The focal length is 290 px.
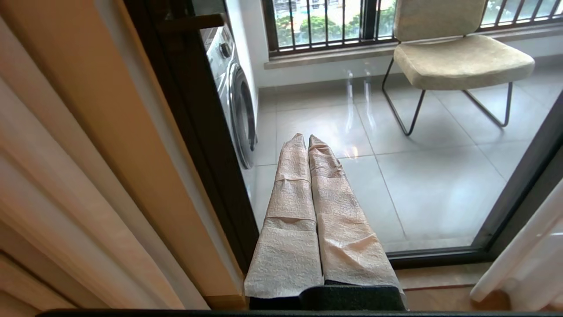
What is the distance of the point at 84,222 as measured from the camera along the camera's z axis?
56.0 centimetres

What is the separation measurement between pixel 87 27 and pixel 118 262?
496 mm

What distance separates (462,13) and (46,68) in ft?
5.88

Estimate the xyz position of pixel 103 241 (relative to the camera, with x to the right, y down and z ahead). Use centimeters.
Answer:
(-38.0, 16.0, 60.5)

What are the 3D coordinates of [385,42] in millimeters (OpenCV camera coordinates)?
(664, -790, 1822)

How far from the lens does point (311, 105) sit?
1.89 m

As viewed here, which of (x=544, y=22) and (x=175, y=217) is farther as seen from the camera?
(x=544, y=22)

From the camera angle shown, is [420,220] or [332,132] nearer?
[420,220]

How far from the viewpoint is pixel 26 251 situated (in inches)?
23.92

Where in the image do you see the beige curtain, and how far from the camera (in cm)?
(88, 154), 53.3 cm

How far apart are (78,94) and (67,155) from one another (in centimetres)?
11.0

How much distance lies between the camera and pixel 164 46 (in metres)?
0.53

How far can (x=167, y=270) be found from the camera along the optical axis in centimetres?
76.3

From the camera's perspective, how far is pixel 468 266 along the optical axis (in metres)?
1.08

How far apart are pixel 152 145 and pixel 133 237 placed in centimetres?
21.6

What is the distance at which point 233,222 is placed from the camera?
88.6 cm

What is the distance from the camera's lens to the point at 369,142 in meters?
1.59
